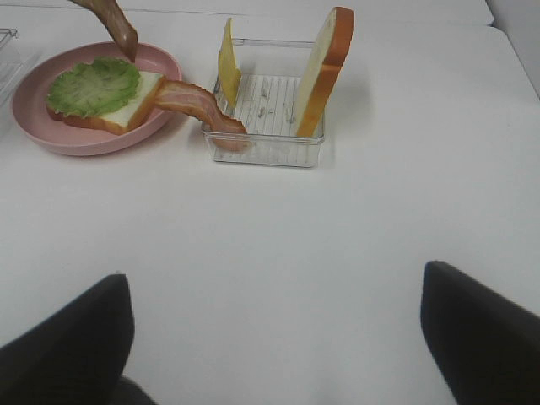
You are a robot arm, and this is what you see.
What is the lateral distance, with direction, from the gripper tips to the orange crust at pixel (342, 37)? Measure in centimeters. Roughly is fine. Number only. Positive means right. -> +8
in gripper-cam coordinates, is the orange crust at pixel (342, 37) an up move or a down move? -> up
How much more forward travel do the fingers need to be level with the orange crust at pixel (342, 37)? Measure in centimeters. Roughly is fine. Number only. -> 33
